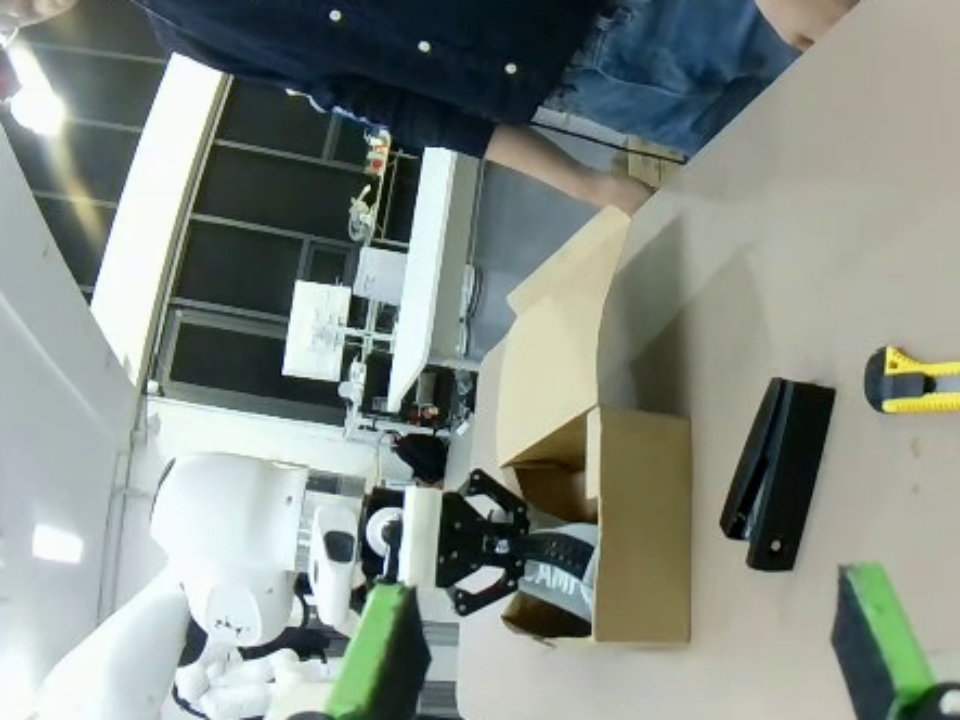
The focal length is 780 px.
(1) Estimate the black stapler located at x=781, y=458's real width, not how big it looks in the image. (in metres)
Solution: 0.049 metres
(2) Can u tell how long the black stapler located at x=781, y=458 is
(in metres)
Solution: 0.119 metres
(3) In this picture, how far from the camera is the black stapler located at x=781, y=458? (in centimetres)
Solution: 46.6 centimetres
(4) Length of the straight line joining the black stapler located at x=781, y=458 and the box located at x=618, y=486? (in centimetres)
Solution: 16.3 centimetres
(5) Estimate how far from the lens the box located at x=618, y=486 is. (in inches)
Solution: 23.4 inches
